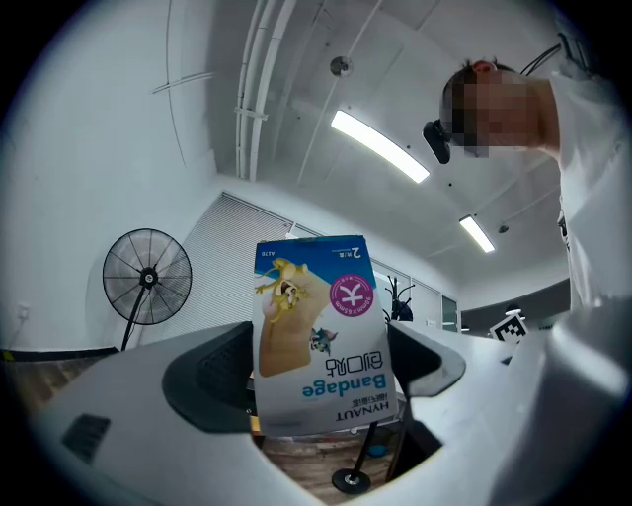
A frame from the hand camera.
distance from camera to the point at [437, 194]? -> 2.17 metres
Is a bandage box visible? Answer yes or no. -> yes
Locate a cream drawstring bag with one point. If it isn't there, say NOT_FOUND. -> NOT_FOUND
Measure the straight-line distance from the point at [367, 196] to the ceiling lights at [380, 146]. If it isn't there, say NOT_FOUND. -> 1.37 metres
